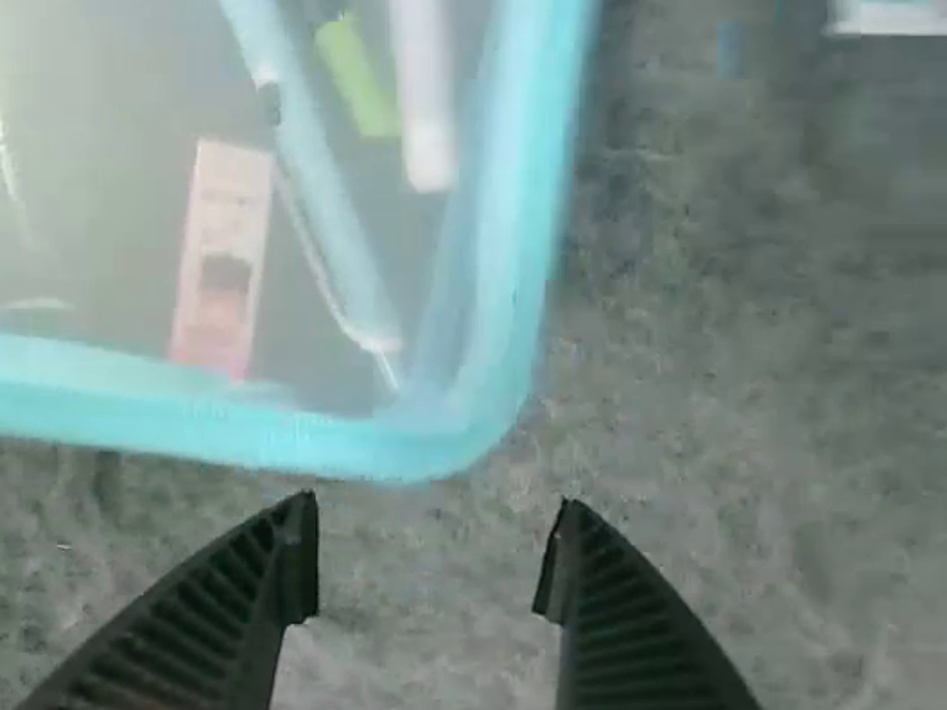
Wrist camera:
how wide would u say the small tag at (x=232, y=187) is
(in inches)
0.8
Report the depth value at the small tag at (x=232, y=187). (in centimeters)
21.3
